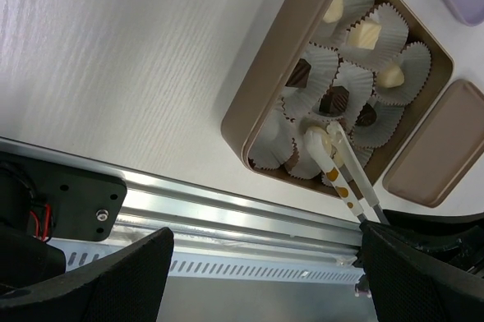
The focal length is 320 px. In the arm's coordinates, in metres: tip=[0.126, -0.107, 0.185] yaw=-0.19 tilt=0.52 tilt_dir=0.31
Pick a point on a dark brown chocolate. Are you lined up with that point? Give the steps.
Dark brown chocolate: at (298, 79)
Going straight down, the gripper lands at: (173, 97)
Error right in the picture ≈ 0.116 m
Error up in the picture ≈ 0.003 m
Picture right, in the arm's axes = (cos(yaw), sin(yaw)) = (cos(-0.19), sin(-0.19)) = (0.982, -0.189)
Picture up, in the arm's axes = (-sin(yaw), cos(yaw)) = (0.189, 0.982)
Move = error right × picture right + error up × picture up = 0.116 × (0.982, -0.189) + 0.003 × (0.189, 0.982) = (0.114, -0.019) m
New position = tip + move = (0.126, -0.107) + (0.114, -0.019) = (0.240, -0.126) m
Length of the move = √(0.114² + (-0.019)²) = 0.116 m
Lined up (within 0.02 m)? 0.116 ≥ 0.02, so no
